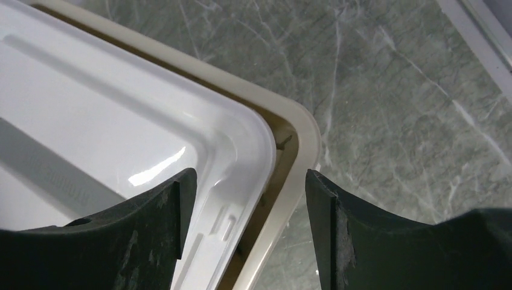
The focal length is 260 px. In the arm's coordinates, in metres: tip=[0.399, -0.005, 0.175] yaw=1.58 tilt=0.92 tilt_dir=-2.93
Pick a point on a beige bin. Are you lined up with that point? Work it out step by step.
Beige bin: pixel (290, 120)
Going straight down, the gripper lands at: (256, 174)
Gap right in the image ~ 0.019 m
Gap up in the image ~ 0.033 m
Image right, in the arm's axes = (cos(yaw), sin(yaw)) = (cos(1.58), sin(1.58)) = (-0.009, 1.000)
Image up, in the arm's axes = (-sin(yaw), cos(yaw)) = (-1.000, -0.009)
Move = gap right * image right + gap up * image up = 0.019 * (-0.009, 1.000) + 0.033 * (-1.000, -0.009) = (-0.033, 0.019) m
Goal = tip + move = (0.399, -0.005) + (-0.033, 0.019) = (0.366, 0.014) m
Distance to move = sqrt((-0.033)**2 + 0.019**2) = 0.038 m
Lined up (within 0.02 m)? 0.038 >= 0.02, so no
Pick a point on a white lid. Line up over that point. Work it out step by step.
White lid: pixel (111, 123)
Going straight down, the gripper lands at: (256, 174)
Gap right in the image ~ -0.109 m
Gap up in the image ~ 0.034 m
Image right, in the arm's axes = (cos(yaw), sin(yaw)) = (cos(1.58), sin(1.58)) = (-0.009, 1.000)
Image up, in the arm's axes = (-sin(yaw), cos(yaw)) = (-1.000, -0.009)
Move = gap right * image right + gap up * image up = -0.109 * (-0.009, 1.000) + 0.034 * (-1.000, -0.009) = (-0.033, -0.109) m
Goal = tip + move = (0.399, -0.005) + (-0.033, -0.109) = (0.366, -0.114) m
Distance to move = sqrt((-0.033)**2 + (-0.109)**2) = 0.114 m
Lined up to begin with (within 0.02 m)? 0.114 >= 0.02, so no
